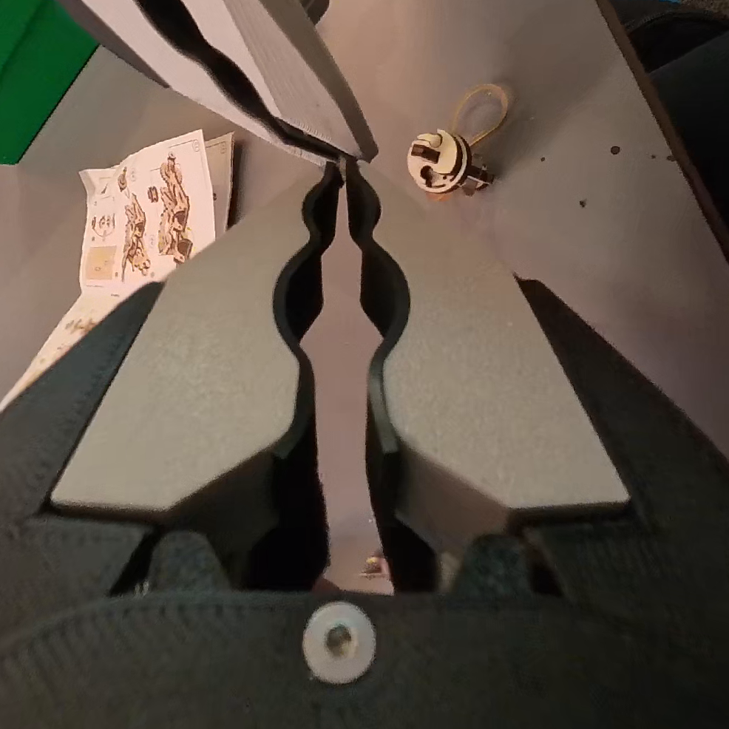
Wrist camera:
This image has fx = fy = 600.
lens-to-small round wooden assembly at (441, 173) distance ... 0.183 meters
nearer item, pixel (177, 222) vs pixel (185, 481) ... Pixel (185, 481)
distance camera to pixel (591, 509) ... 0.069 meters
how much farther the instruction sheet at (150, 211) is than pixel (307, 364) ... 0.249 meters
deeper of pixel (387, 375) and pixel (80, 226) ... Pixel (80, 226)
dist pixel (80, 226) to the instruction sheet at (150, 211) ... 0.119 meters
camera depth of pixel (112, 151) ... 0.389 meters
measured distance pixel (185, 481) to the small round wooden assembly at (441, 173) ... 0.143 meters
